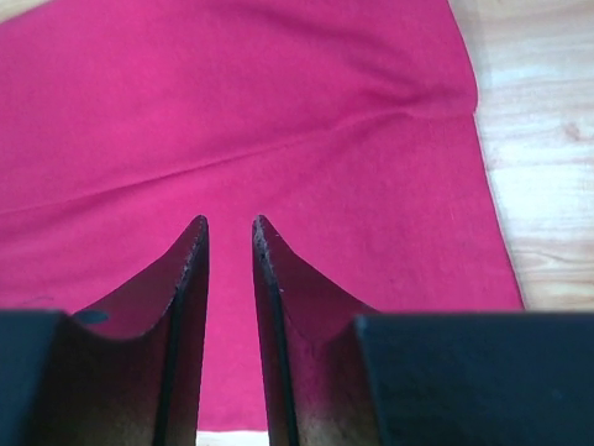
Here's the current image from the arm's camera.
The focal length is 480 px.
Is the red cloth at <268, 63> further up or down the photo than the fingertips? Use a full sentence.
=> The red cloth at <268, 63> is further up in the photo.
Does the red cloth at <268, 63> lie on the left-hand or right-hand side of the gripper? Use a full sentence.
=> To reach the red cloth at <268, 63>, the hand has to go right.
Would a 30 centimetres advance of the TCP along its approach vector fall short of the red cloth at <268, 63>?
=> No.
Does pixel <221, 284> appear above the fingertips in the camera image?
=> No.
